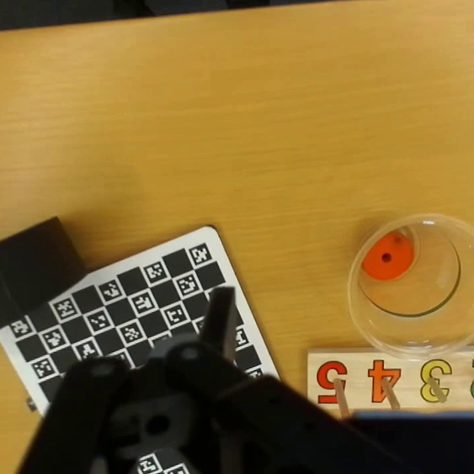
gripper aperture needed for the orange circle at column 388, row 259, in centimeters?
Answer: 4.2 centimeters
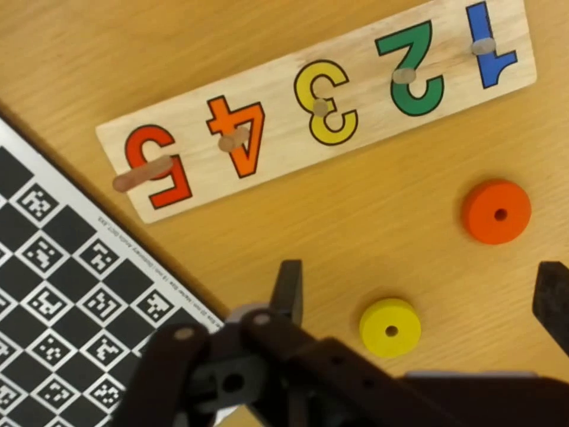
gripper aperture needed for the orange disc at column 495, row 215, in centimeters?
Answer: 3.6 centimeters
